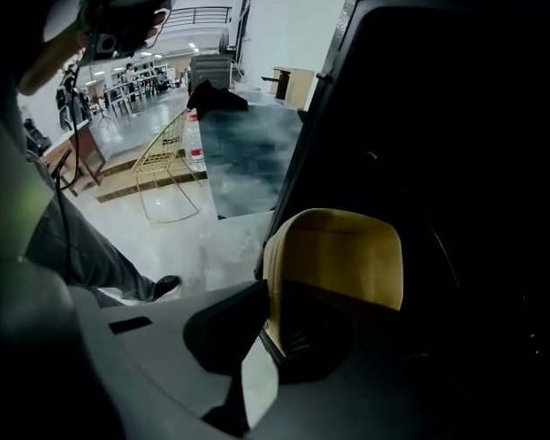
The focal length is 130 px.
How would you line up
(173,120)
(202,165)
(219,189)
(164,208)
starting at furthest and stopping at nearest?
(202,165), (164,208), (219,189), (173,120)

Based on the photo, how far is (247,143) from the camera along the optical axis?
60.4 centimetres

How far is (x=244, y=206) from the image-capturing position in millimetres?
1012

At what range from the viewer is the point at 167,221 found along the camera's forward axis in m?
0.92

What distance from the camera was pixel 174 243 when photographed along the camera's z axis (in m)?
0.85

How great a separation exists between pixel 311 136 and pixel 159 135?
0.71 metres

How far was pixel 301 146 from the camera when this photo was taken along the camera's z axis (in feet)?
0.52

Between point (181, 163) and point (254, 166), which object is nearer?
point (254, 166)

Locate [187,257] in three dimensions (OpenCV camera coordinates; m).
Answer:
(-0.614, 0.265, 0.827)

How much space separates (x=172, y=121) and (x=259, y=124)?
1.415 feet

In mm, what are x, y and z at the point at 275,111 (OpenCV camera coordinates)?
(3, -495, 504)

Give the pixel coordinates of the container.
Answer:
[337, 259]

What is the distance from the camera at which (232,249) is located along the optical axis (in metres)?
0.94

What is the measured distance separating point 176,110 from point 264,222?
217.6cm

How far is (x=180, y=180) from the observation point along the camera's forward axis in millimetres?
1121

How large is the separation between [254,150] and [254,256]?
0.69 m

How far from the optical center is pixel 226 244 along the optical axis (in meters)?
0.94
